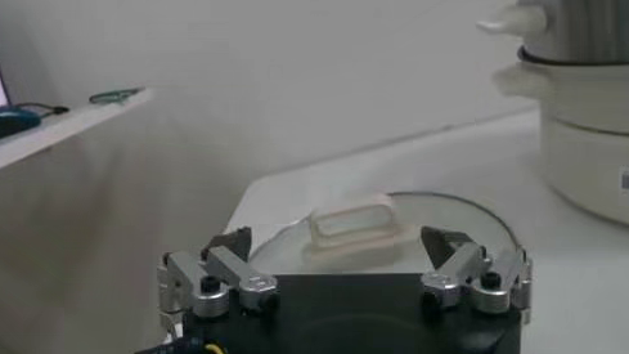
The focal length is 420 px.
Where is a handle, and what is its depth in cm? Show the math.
Position in the image: (521, 19)
Opposite edges: (480, 21), (547, 21)
Size in pixels = 547 − 480 = 67 px
True size ≈ 6.2 cm
Distance = focal length × true size ÷ size in pixels = 420 × 6.2 ÷ 67 = 38.9 cm
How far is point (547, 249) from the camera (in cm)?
36.6
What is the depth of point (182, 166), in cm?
78.8
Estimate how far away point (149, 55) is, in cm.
73.6
